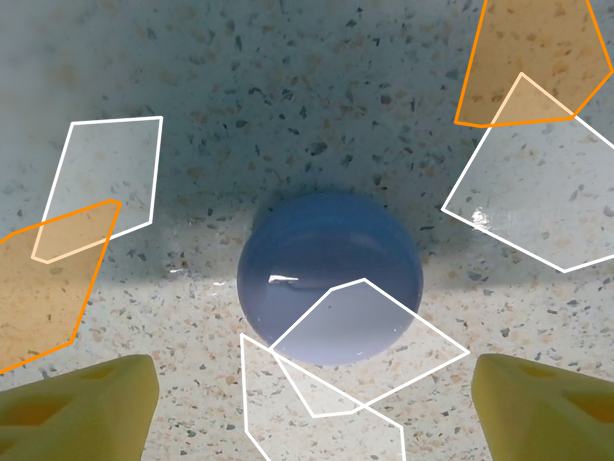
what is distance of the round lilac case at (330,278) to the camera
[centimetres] 9.4 cm
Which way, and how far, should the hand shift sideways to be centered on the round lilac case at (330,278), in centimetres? Right by 0.4 cm
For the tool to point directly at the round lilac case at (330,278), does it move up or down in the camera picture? Up
